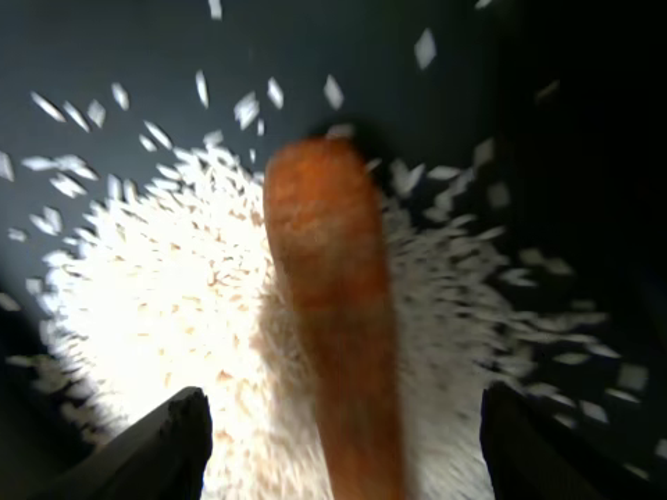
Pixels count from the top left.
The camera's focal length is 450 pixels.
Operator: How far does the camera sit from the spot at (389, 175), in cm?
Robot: approx. 12.2 cm
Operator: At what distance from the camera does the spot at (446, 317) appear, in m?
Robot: approx. 0.129 m
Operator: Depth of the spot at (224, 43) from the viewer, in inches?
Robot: approx. 4.5 in
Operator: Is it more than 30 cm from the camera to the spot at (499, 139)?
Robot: no
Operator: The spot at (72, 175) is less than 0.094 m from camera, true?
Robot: no
